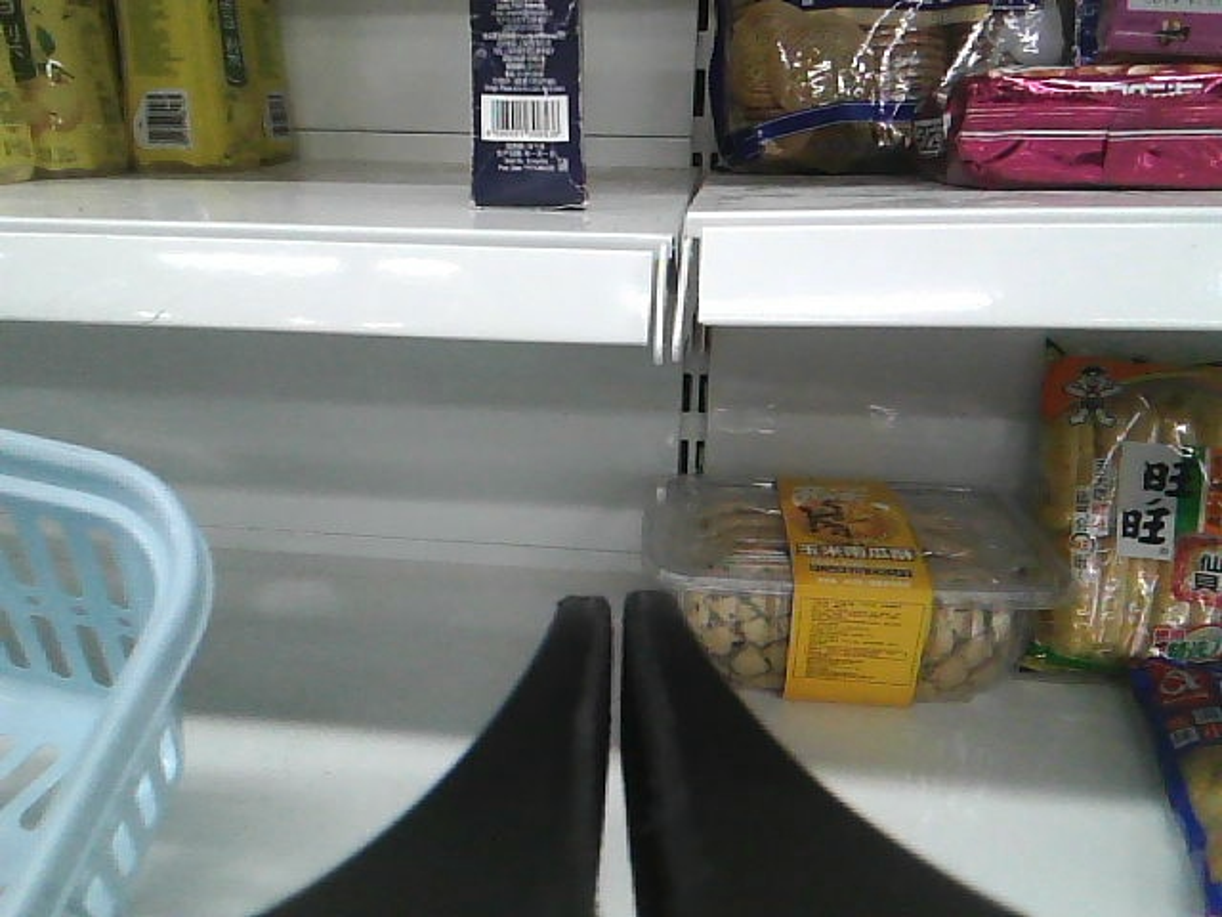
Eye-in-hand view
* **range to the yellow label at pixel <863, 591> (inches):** 20.2
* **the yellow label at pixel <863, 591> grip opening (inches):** 2.8
